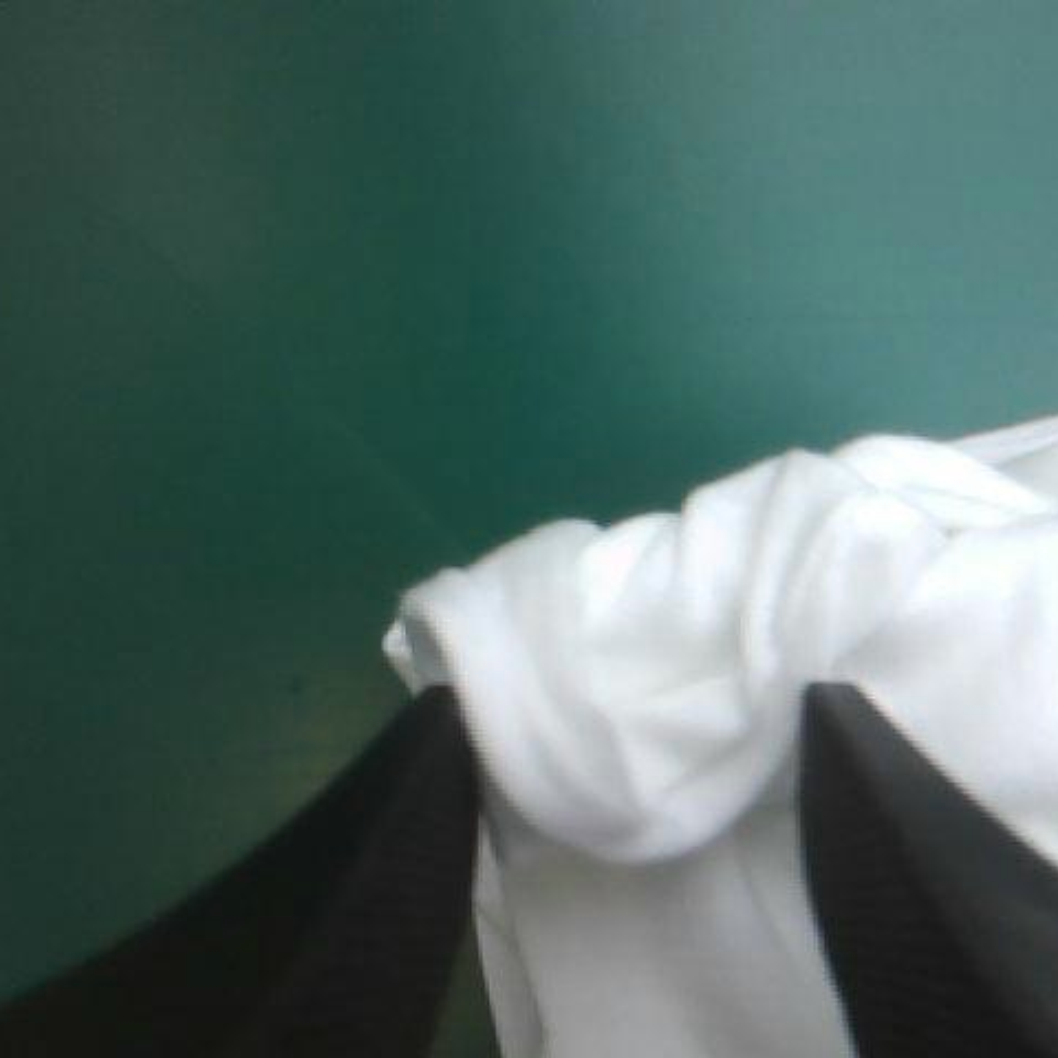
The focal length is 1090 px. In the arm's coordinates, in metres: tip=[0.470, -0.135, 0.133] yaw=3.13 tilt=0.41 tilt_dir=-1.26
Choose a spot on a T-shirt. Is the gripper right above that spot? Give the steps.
T-shirt: pixel (668, 684)
Where the gripper would land: (654, 753)
Gap right in the picture ~ 0.002 m
Gap up in the picture ~ 0.008 m
Picture right, in the arm's axes = (cos(yaw), sin(yaw)) = (cos(3.13), sin(3.13)) = (-1.000, 0.012)
Picture up, in the arm's axes = (-sin(yaw), cos(yaw)) = (-0.012, -1.000)
Move = gap right * picture right + gap up * picture up = 0.002 * (-1.000, 0.012) + 0.008 * (-0.012, -1.000) = (-0.002, -0.008) m
New position = tip + move = (0.470, -0.135) + (-0.002, -0.008) = (0.468, -0.143) m
Distance to move = sqrt((-0.002)**2 + (-0.008)**2) = 0.008 m
Lined up (within 0.02 m)? 0.008 < 0.02, so yes
